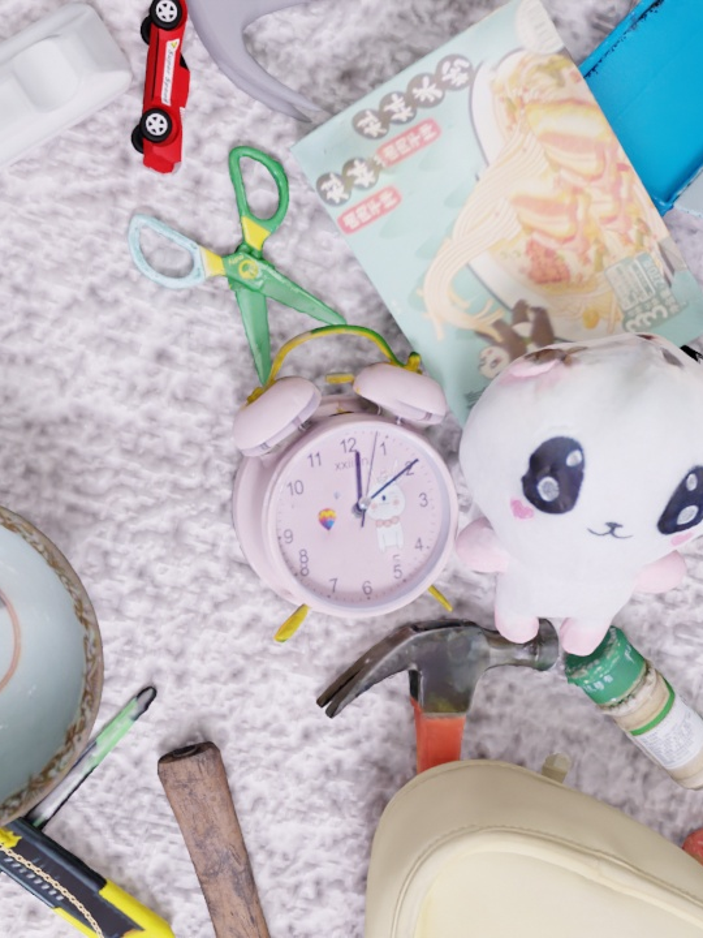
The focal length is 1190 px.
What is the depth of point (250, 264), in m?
0.620
